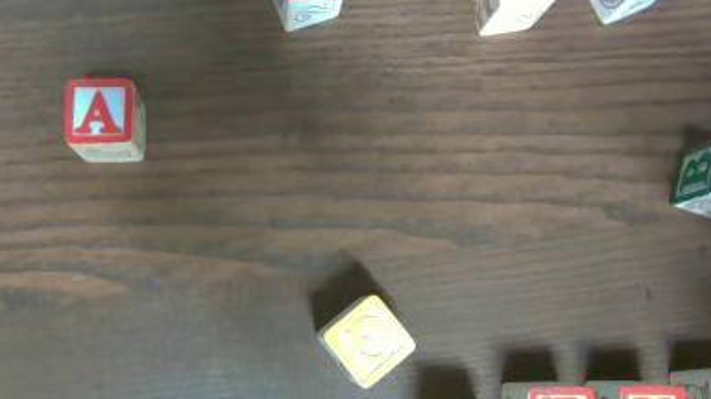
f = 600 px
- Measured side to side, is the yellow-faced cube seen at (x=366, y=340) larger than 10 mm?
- Yes.
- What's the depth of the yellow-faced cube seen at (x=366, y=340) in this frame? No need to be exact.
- Around 0.26 m.
